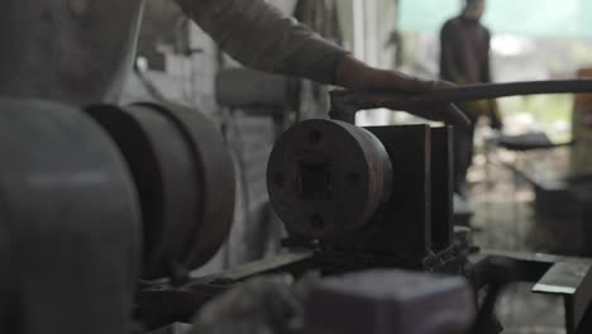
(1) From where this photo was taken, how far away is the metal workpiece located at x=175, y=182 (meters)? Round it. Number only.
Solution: 1.19
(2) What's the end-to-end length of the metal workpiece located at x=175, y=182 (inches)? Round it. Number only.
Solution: 9
